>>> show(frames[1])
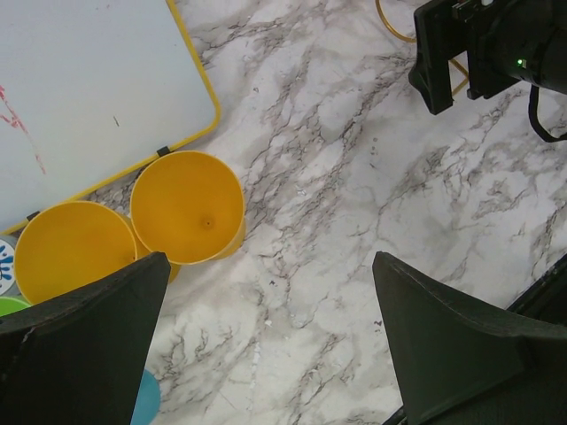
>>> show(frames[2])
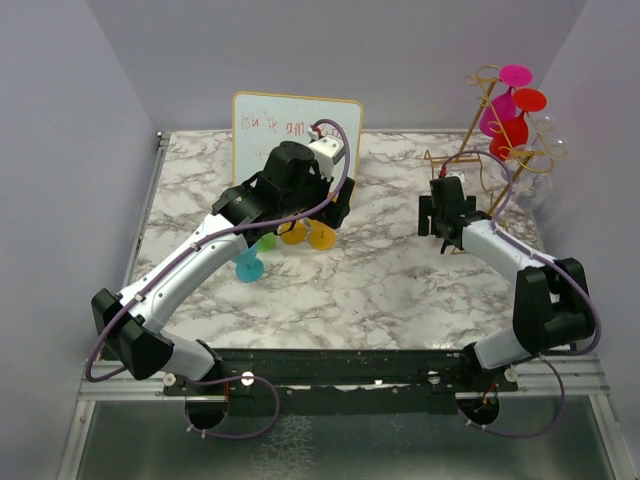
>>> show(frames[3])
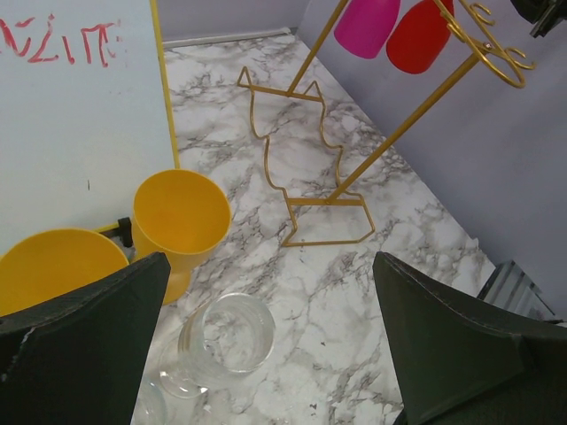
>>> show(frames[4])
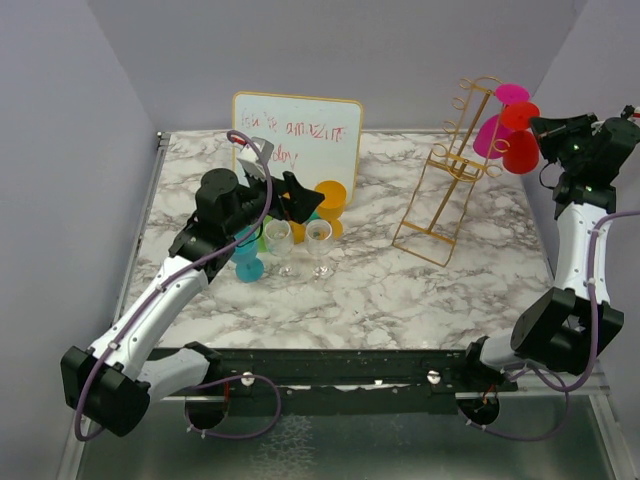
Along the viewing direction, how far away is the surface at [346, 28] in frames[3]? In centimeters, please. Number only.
53.1

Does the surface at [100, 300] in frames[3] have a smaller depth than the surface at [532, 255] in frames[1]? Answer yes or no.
Yes.

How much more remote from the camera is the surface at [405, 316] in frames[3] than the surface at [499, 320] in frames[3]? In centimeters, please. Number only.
3.6

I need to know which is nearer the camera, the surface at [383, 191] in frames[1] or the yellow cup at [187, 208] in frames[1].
yellow cup at [187, 208] in frames[1]

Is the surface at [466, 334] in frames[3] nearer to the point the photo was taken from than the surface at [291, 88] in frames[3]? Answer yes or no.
Yes.

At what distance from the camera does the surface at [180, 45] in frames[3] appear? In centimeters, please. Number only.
65.0

